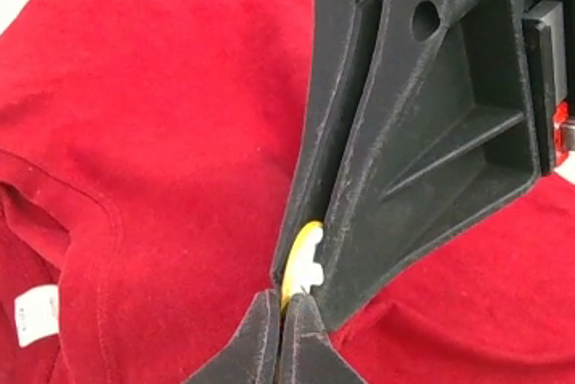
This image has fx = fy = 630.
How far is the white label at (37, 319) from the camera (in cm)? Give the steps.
Real span ≈ 2.4 cm
Edges: (34, 288), (40, 337)
Span in pixels = √((40 − 34)² + (337 − 288)²) = 49 px
Distance from the camera = focal length × real span ÷ span in pixels = 630 × 2.4 ÷ 49 = 30.9 cm
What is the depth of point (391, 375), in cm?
36.4
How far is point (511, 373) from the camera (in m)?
0.399
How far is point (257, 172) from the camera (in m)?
0.362
